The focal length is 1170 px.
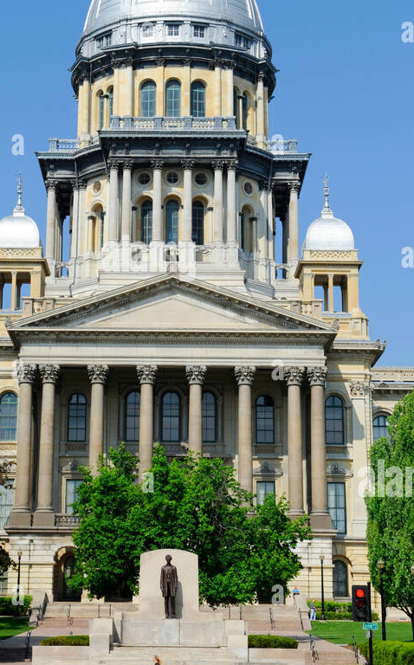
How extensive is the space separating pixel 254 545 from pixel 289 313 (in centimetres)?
2207

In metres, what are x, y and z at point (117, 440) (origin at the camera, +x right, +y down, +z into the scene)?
(-5.90, 7.09, 77.04)

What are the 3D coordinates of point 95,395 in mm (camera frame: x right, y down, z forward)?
(-6974, 3938, 73264)

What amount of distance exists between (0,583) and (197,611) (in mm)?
30903

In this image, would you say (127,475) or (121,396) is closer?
(127,475)

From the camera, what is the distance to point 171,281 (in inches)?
2925

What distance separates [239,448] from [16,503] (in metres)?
14.3

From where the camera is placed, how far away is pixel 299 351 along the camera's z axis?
74.9 metres

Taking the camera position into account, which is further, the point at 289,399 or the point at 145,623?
the point at 289,399

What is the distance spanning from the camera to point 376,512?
59396 mm

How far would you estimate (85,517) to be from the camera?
188ft

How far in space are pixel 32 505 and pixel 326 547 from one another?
60.5 feet

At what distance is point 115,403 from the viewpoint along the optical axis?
7746 centimetres

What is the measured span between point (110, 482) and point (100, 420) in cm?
1638

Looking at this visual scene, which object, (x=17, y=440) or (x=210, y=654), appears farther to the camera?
(x=17, y=440)

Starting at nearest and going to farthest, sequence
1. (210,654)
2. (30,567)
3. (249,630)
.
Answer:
(210,654) → (249,630) → (30,567)

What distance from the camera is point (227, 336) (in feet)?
243

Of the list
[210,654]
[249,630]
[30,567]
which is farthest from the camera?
[30,567]

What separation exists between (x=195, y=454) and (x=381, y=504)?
38.4ft

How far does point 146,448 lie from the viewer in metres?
72.1

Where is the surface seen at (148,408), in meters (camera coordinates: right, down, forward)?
(-3.64, 4.71, 72.89)

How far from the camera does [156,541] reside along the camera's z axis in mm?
53748

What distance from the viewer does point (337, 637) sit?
54408 mm
